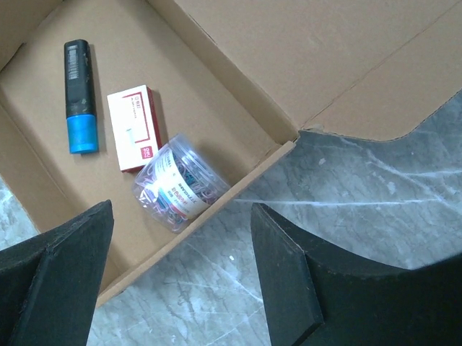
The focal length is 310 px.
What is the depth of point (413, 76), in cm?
17.5
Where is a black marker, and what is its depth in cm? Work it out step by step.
Position in the image: (81, 113)
Edges: (76, 40), (83, 152)
Apparent size = sqrt((83 - 76)^2 + (152 - 40)^2) = 112 px
Real size ≈ 10.6 cm
Depth = focal length * real size / apparent size = 310 * 10.6 / 112 = 29.3 cm
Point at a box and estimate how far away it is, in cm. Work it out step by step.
Position in the image: (133, 122)
Edges: (113, 133), (157, 124)
Apparent size = sqrt((157 - 113)^2 + (133 - 124)^2) = 45 px
Real size ≈ 3.9 cm
Depth = focal length * real size / apparent size = 310 * 3.9 / 45 = 26.9 cm
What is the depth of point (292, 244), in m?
0.09
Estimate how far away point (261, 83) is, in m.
0.20
